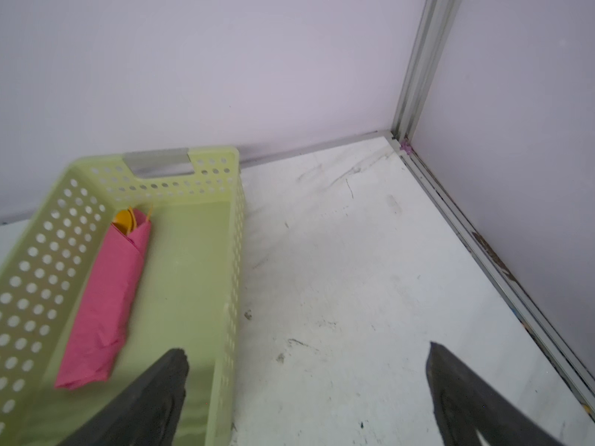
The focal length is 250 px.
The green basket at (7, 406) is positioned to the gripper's left.
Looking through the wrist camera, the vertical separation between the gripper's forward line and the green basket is 144 millimetres down.
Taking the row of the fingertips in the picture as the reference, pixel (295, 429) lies below it.
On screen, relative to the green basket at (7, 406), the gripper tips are higher.
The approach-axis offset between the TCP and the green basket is 63 millimetres.
